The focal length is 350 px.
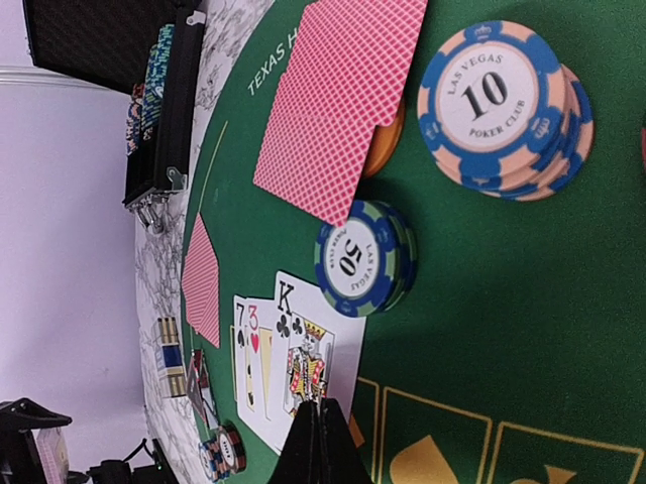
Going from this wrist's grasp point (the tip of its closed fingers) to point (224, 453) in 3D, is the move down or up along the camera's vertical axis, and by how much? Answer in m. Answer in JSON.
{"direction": "down", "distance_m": 0.114}

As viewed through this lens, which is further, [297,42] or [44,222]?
[44,222]

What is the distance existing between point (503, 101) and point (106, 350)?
0.813 metres

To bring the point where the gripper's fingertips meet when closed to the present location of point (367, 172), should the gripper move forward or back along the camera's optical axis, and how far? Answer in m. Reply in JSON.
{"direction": "forward", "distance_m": 0.026}

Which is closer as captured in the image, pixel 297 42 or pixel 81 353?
pixel 297 42

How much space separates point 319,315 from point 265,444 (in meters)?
0.107

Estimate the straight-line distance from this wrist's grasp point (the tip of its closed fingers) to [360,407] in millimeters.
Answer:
38

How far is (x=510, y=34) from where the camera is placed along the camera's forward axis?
6.2 centimetres

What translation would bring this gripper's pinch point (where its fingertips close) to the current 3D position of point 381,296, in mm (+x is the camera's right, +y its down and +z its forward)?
(19, -34, 11)

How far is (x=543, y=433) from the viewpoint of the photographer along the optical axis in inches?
2.67

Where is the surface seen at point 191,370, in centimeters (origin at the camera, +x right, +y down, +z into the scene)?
(-10.7, 11.4, 27.5)

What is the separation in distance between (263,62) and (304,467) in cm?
20.6

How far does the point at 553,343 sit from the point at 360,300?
6.1cm

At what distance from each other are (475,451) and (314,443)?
0.168 feet

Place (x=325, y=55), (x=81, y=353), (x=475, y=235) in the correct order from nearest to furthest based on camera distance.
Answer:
(x=475, y=235), (x=325, y=55), (x=81, y=353)

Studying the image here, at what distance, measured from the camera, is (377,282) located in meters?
0.106

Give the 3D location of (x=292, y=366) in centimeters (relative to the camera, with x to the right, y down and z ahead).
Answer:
(-1.1, 6.2, 16.1)

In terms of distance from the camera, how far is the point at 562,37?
2.51 inches

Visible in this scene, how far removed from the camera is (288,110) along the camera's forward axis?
162 millimetres

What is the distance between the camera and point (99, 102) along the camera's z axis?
0.607 m

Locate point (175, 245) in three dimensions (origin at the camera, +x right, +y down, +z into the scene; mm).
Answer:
(-151, 6, 356)

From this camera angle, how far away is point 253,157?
19.8 centimetres

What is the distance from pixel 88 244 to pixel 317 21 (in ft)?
2.221

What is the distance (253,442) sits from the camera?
20.2 centimetres

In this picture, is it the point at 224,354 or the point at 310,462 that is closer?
the point at 310,462

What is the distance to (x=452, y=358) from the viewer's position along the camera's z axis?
9.4cm

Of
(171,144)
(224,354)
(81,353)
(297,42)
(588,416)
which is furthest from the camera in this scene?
(81,353)
